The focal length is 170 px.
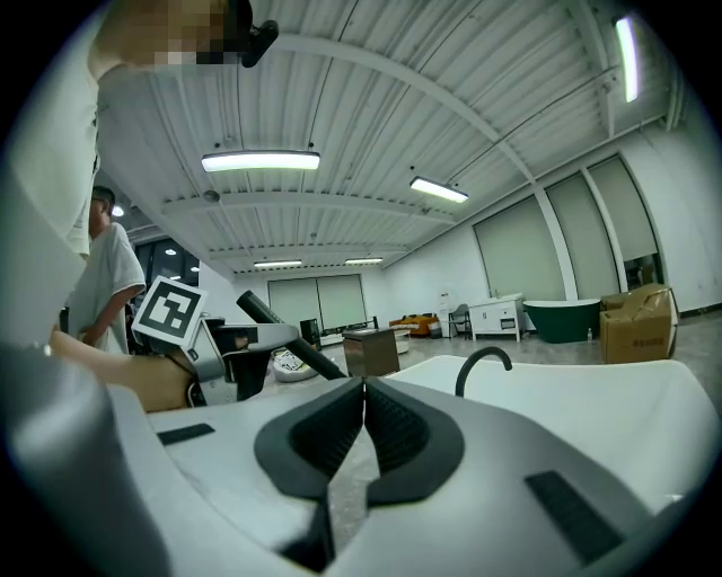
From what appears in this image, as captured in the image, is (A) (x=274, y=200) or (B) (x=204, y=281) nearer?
(A) (x=274, y=200)

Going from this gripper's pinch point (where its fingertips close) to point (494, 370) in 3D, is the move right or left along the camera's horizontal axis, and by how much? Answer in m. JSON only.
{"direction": "right", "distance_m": 0.795}

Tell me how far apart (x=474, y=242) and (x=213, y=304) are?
24.654 feet

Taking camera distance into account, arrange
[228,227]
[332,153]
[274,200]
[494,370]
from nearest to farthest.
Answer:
1. [494,370]
2. [332,153]
3. [274,200]
4. [228,227]

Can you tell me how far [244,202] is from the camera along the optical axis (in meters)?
1.974

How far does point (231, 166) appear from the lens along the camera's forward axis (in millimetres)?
1213

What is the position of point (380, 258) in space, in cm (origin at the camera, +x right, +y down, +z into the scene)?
(51.9, -98.0, 517.1)

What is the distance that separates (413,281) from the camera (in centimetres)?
553.2

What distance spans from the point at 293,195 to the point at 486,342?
425.5 centimetres

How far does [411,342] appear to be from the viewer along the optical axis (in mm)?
4251

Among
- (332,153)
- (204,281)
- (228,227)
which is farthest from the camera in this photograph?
(204,281)

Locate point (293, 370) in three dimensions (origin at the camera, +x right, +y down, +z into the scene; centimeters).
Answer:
(-127.2, 145.3, 280.7)

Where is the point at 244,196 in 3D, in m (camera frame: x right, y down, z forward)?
(-1.724, -1.355, 1.978)

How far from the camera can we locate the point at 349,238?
13.781 feet

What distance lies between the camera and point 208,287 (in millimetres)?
4320

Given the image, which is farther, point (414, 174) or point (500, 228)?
point (500, 228)

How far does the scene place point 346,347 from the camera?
244.9cm

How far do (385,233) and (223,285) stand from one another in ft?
17.016

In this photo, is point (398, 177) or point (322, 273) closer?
point (398, 177)

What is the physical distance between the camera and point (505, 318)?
254.0cm

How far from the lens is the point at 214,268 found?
371.5 centimetres

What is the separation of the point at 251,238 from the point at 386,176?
117.35 inches

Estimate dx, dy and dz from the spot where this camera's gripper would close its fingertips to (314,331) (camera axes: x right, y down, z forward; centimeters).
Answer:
(-151.9, 122.4, 493.6)

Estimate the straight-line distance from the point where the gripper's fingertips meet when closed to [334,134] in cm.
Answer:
227.8

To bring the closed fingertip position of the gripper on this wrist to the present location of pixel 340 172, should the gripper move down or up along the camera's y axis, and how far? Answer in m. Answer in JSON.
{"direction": "up", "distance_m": 1.690}

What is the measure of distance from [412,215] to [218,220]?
11.870ft

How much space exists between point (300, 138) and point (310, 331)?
15.366 feet
